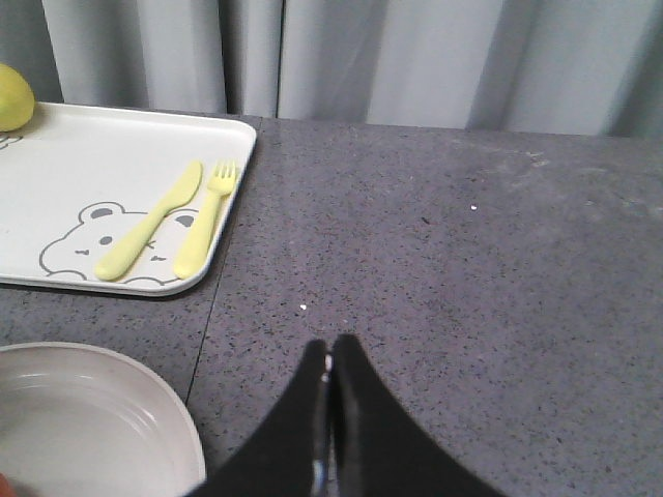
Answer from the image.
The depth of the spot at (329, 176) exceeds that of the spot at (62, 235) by 10.6 cm.
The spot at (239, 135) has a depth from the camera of 54.8 cm.
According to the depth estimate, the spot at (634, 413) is 31.5 cm from the camera.
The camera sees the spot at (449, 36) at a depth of 56.5 cm.
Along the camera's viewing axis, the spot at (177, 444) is 26.0 cm out.
